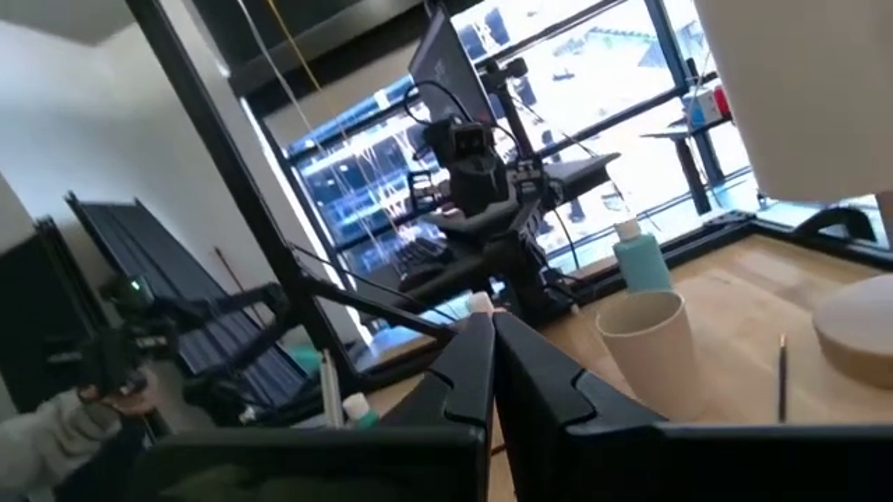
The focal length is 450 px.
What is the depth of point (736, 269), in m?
0.640
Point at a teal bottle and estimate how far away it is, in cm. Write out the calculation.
Pixel: (636, 250)
Edges: (618, 265), (660, 250)
Apparent size = √((660 − 618)² + (265 − 250)²) = 45 px
True size ≈ 4.9 cm
Distance = focal length × true size / apparent size = 450 × 4.9 / 45 = 49.0 cm
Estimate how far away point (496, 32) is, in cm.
361.9
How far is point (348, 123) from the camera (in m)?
3.687
